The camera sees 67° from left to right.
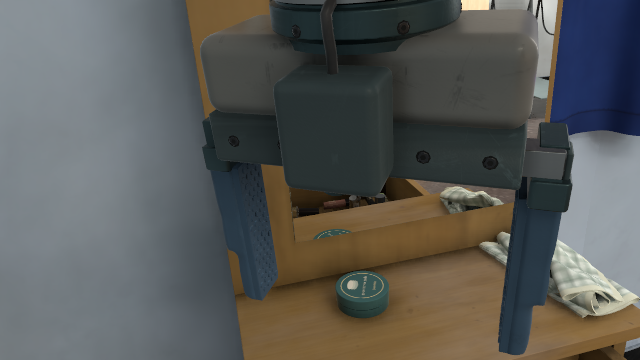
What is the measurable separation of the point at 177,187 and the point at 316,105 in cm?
73.1

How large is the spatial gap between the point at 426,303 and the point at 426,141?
18.79 inches

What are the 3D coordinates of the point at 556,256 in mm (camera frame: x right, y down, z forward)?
(297, 96, 606)

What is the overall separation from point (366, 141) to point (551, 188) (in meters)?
0.066

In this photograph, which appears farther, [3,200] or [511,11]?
[3,200]

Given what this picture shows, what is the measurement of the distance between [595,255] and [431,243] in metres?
0.772

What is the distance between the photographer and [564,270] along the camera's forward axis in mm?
580

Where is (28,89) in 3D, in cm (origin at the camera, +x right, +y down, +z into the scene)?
(-42.8, -13.3, 70.7)

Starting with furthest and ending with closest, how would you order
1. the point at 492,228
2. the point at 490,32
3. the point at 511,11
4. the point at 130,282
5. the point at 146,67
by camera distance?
1. the point at 130,282
2. the point at 146,67
3. the point at 492,228
4. the point at 511,11
5. the point at 490,32

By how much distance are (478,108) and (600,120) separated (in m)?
1.035

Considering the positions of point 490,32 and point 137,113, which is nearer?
point 490,32

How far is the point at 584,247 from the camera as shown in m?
1.196

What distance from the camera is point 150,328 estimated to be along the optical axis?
35.55 inches

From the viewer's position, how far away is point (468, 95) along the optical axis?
0.464ft

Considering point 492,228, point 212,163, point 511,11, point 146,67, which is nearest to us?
point 511,11

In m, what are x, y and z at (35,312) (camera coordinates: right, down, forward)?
(-0.487, 0.227, 0.825)

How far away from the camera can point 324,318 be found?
0.579m

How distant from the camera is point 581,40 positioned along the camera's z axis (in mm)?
937

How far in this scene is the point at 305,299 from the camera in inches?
24.28

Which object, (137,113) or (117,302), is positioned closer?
(137,113)

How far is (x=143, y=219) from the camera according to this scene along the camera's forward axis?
2.714 ft

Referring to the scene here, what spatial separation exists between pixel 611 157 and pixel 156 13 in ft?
3.354

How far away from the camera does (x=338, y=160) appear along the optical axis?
0.471ft
